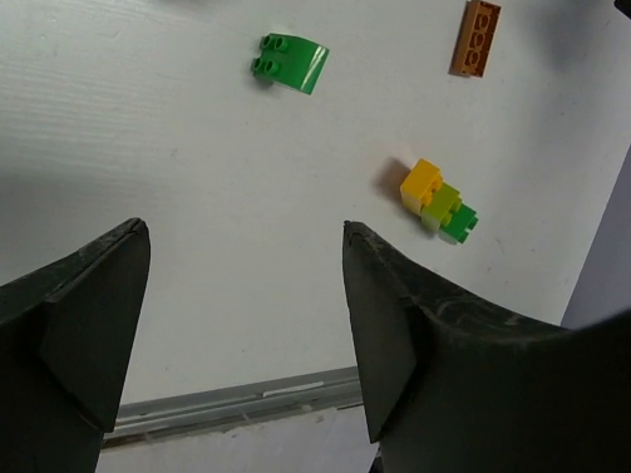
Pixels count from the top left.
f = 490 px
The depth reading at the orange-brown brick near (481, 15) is 42.5 cm.
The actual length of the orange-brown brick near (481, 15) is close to 6.3 cm.
